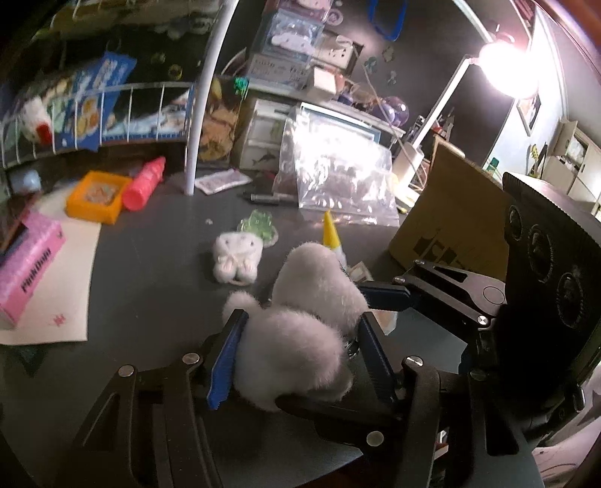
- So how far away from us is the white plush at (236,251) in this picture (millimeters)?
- ~193 mm
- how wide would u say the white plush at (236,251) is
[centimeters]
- ~4.2 cm
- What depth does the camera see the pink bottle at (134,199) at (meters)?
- ~0.205 m
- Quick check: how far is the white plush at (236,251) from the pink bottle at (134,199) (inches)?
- ~5.7 in
